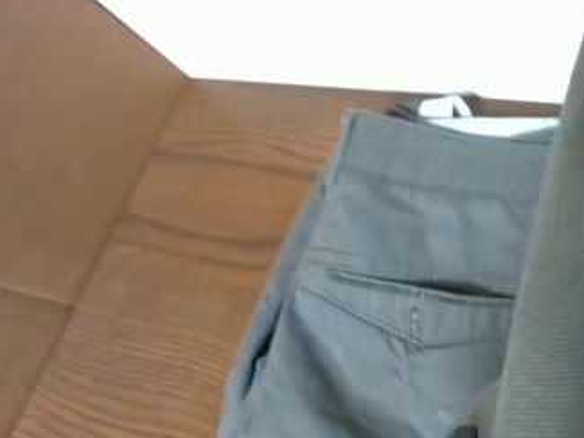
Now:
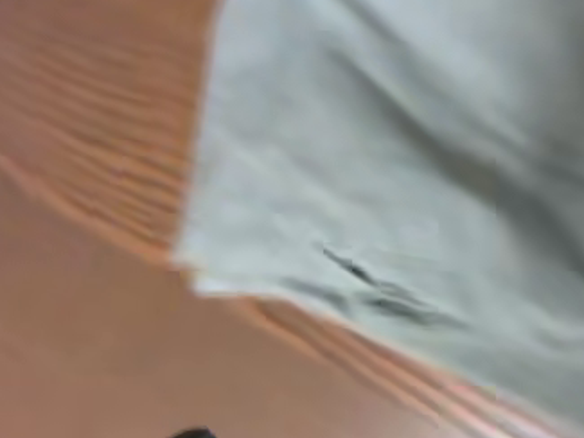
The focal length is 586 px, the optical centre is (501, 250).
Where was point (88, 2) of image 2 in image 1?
[122, 358]
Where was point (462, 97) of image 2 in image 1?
[406, 407]
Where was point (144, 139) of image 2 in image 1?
out of view
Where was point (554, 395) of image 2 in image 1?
out of view
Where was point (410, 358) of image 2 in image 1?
out of view
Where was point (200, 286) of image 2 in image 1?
out of view
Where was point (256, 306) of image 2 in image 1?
out of view
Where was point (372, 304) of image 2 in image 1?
out of view
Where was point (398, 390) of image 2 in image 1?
out of view
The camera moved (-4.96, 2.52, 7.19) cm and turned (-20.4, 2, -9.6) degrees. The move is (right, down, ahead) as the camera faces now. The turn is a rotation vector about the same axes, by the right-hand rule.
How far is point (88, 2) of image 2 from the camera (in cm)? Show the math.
Match in image 1: (122, 358)
Lens distortion: too large to triangulate
Depth ≈ 33.2 cm
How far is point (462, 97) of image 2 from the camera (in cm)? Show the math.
Match in image 1: (406, 407)
Lens distortion: small
Corrected for the turn = (406, 407) rotated by (20.4, -2, 9.6) degrees = (380, 177)
Parallax in x = 380 − 462 = -82 px
Pixels from centre = 380 − 501 = -121 px
Depth = (focal length × move right − pixels from centre × move ahead) / parallax = (586 × (-4.96) − (-121) × 7.19) / (-82) = (-2906.56 − (-869.99)) / (-82) = -2036.57 / (-82) = 24.8 cm
